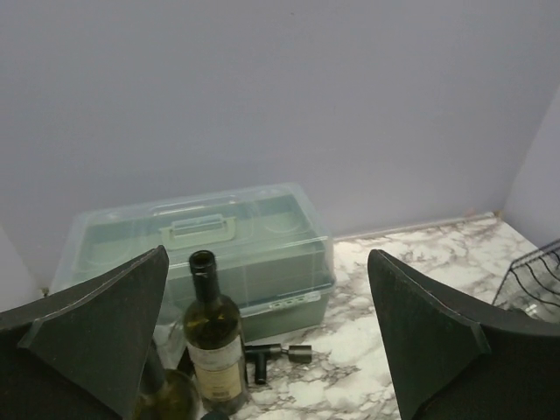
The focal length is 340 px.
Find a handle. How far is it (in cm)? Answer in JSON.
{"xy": [214, 227], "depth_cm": 54.7}
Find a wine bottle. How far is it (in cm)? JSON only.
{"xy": [213, 317], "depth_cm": 40.7}
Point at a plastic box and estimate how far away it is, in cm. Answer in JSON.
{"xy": [271, 244], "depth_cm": 51.8}
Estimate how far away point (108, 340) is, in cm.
9.7
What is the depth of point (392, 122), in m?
0.727
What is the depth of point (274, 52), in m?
0.592
